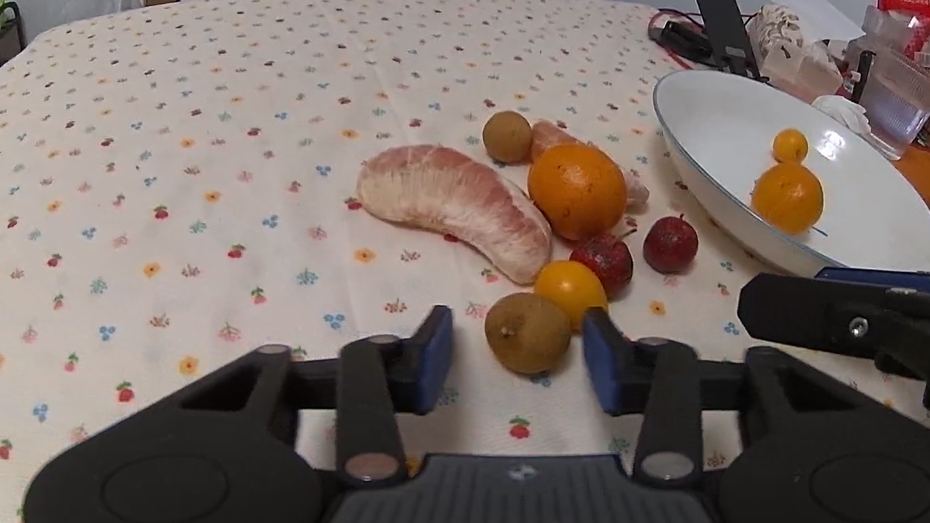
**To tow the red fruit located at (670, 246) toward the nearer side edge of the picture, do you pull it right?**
yes

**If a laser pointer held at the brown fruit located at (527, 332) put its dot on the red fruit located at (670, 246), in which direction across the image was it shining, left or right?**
right

